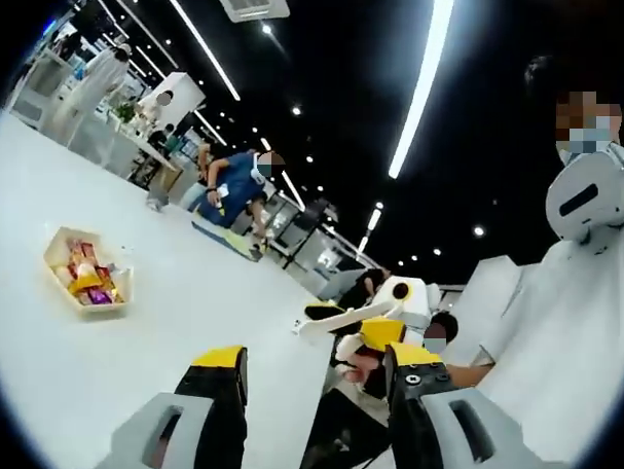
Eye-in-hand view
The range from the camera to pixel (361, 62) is 1.90 meters.
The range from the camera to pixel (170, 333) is 0.32 meters.
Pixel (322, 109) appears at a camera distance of 3.12 meters.
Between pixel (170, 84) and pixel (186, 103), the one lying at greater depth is pixel (186, 103).
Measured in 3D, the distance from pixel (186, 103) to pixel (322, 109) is 3.60 meters.
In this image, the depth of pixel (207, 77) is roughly 3.85 meters.
